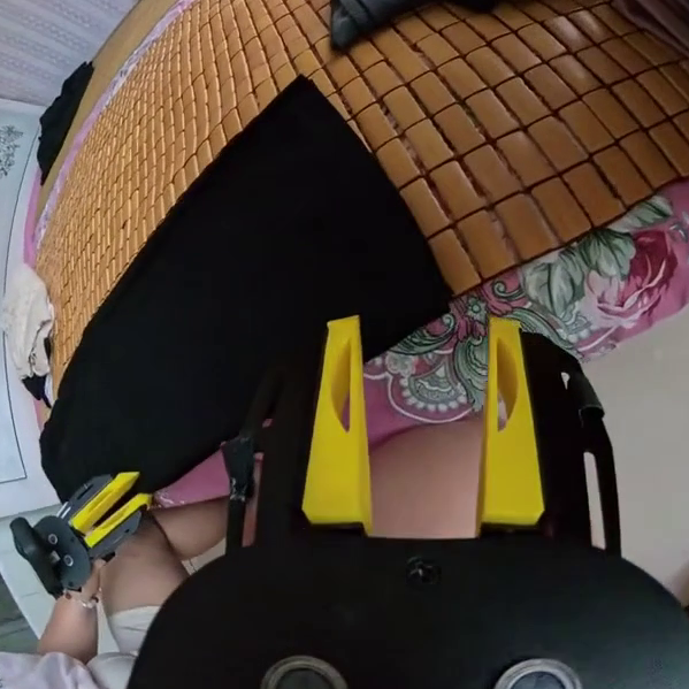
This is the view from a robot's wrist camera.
Q1. Which one's further back, point <506, 295> or point <284, 228>?
A1. point <284, 228>

Q2. Which one's further back, point <466, 104> or point <650, 298>?
A2. point <466, 104>

Q3. Point <672, 85> is how far from the camera (cm)? No need to be exact. Say it as you would aloud.
A3. nine centimetres

Q4. Depth reading at point <506, 90> (cm)? No need to be exact. Say it as you would aloud.
A4. fifteen centimetres

Q5. What depth does the camera see point <467, 178> at (cm)? No need to be exact. Say it as you would aloud.
A5. seventeen centimetres

Q6. Give the 3D distance separating point <650, 298> and point <467, 178>. I need it in cm. No need to be exact. Say it as you would aloud.
A6. fourteen centimetres

